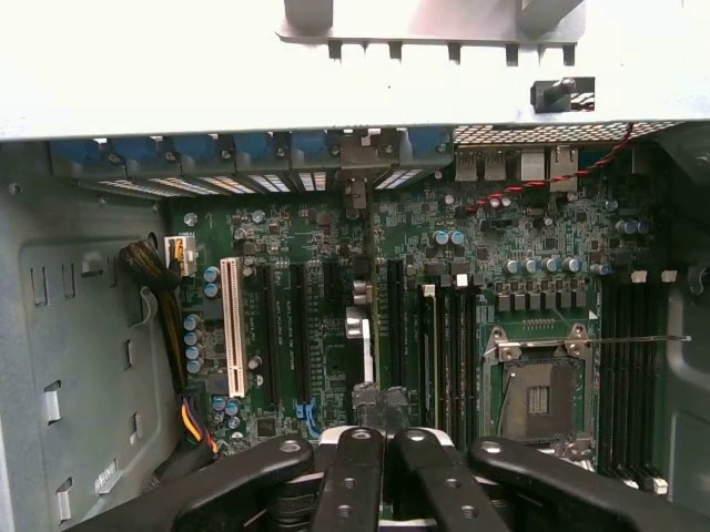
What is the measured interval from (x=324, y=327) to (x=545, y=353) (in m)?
0.148

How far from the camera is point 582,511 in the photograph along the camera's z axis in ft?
0.272

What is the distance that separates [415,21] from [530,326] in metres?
0.214

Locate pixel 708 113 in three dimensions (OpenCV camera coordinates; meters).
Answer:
(0.107, -0.048, 0.130)

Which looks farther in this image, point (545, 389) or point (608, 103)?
point (545, 389)

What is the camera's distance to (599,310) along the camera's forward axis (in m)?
0.292

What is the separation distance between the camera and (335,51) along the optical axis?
0.930 feet

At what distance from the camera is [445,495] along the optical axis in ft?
0.264

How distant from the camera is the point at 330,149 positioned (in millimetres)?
164

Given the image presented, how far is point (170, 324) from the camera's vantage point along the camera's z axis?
26.1cm

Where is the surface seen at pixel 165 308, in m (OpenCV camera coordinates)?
(-0.110, 0.022, 0.256)

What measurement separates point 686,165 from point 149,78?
26.2cm

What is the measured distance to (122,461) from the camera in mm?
208

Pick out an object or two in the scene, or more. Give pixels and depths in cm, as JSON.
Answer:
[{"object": "motherboard", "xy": [465, 266], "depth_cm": 28.0}]

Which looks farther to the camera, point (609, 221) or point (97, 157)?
point (609, 221)

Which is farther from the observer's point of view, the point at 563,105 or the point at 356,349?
the point at 356,349

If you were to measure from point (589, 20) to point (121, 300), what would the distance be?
339mm

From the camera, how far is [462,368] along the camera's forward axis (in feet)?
0.940
